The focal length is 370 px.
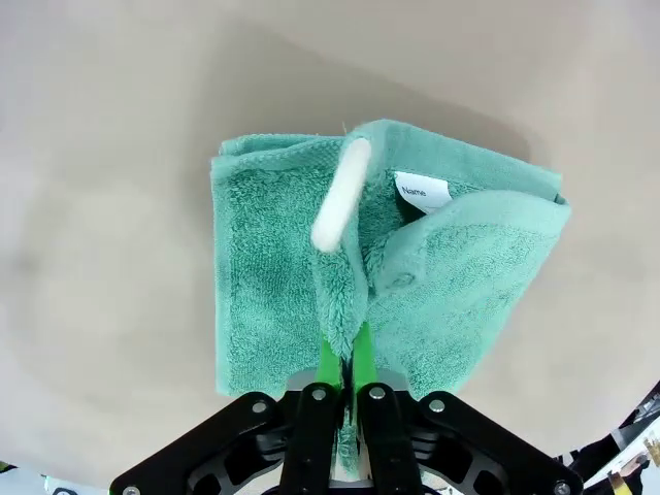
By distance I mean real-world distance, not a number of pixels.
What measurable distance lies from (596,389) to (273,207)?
0.459 meters

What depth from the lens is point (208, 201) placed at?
0.579 feet

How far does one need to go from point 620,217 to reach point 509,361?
152 millimetres

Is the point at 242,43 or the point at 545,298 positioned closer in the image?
the point at 242,43

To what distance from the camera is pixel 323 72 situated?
0.152 meters

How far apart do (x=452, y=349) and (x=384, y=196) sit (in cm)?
10.0

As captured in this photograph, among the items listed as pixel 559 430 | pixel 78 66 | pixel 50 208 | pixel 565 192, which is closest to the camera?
pixel 78 66

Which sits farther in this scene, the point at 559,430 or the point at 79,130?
the point at 559,430

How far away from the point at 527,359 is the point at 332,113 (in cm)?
26.8

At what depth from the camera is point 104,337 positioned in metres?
0.213

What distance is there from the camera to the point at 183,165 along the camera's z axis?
16.5 centimetres

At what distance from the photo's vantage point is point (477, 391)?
0.305 metres

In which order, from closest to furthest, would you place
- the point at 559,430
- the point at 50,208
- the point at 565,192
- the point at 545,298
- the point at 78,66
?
the point at 78,66 → the point at 50,208 → the point at 565,192 → the point at 545,298 → the point at 559,430

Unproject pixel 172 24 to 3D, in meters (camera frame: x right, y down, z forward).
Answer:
(-0.069, -0.100, 0.129)

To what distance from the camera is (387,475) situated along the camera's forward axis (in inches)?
2.89

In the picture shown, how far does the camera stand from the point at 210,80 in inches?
5.75

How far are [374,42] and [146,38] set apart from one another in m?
0.102

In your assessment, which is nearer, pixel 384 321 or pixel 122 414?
pixel 384 321

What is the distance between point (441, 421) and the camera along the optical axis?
0.311 feet

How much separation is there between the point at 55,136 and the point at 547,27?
25.9 cm

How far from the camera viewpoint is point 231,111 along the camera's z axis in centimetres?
15.5

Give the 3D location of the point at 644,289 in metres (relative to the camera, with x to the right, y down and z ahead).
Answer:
(0.312, 0.032, 0.280)

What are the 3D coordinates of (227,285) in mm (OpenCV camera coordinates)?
(-53, 14, 183)
